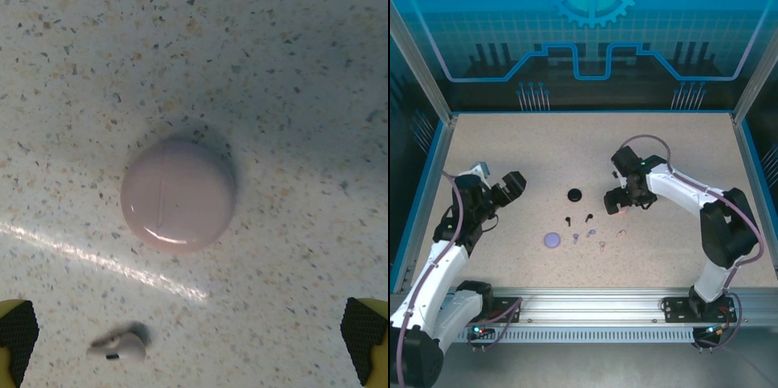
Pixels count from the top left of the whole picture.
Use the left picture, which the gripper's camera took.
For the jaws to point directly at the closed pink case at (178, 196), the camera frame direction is up.
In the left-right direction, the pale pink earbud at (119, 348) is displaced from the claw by 35 millimetres left.
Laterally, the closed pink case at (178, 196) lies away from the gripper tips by 4 millimetres left.
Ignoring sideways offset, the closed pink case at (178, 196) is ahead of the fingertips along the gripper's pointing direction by 55 millimetres.
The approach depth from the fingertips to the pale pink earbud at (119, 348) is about 42 millimetres.
